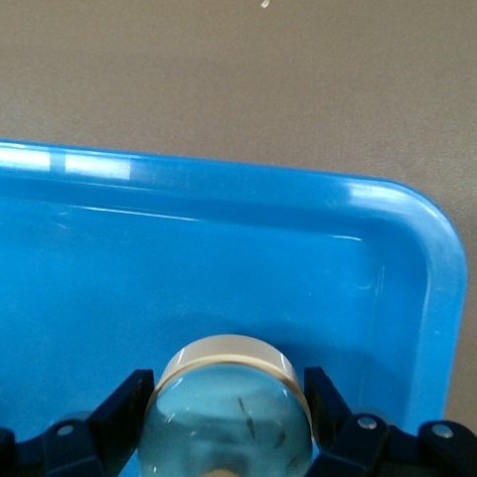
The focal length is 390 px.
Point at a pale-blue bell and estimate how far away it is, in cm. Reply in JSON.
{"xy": [228, 411], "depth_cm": 11.5}
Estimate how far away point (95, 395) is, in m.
0.186
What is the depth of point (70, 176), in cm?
14.4
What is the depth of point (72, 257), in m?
0.178
